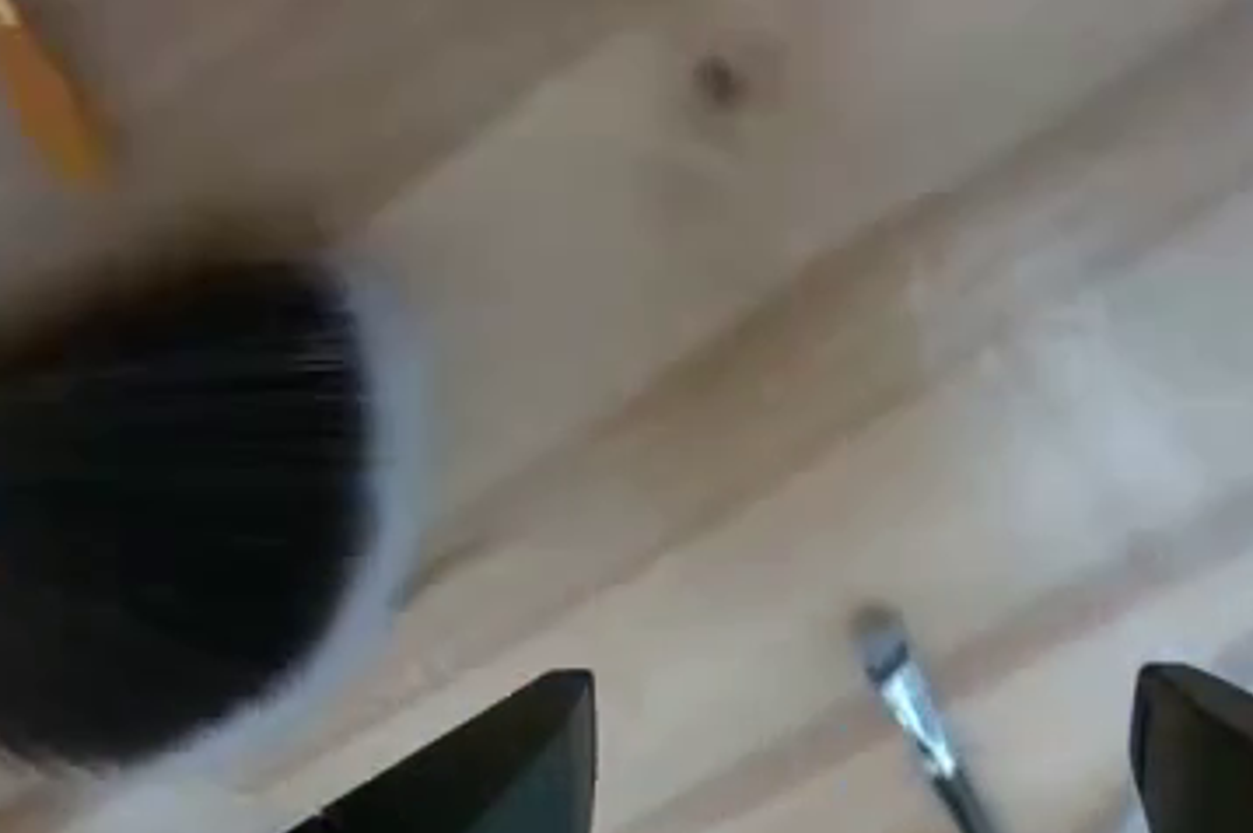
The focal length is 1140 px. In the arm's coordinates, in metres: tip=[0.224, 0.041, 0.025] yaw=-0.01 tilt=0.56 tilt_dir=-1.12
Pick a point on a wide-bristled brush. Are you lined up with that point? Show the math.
Wide-bristled brush: pixel (131, 561)
Spot straight below the gripper: (786, 455)
Gap right in the image: about -0.066 m
Gap up in the image: about 0.014 m (as if seen from straight overhead; perspective puts the point's pixel below the landing spot)
Image right, in the arm's axes = (cos(yaw), sin(yaw)) = (cos(-0.01), sin(-0.01)) = (1.000, -0.010)
Image up, in the arm's axes = (-sin(yaw), cos(yaw)) = (0.010, 1.000)
Move = gap right * image right + gap up * image up = -0.066 * (1.000, -0.010) + 0.014 * (0.010, 1.000) = (-0.066, 0.015) m
Target = tip + move = (0.224, 0.041) + (-0.066, 0.015) = (0.158, 0.056) m
Distance to move = sqrt((-0.066)^2 + 0.015^2) = 0.068 m
Lined up (within 0.02 m)? 0.068 >= 0.02, so no
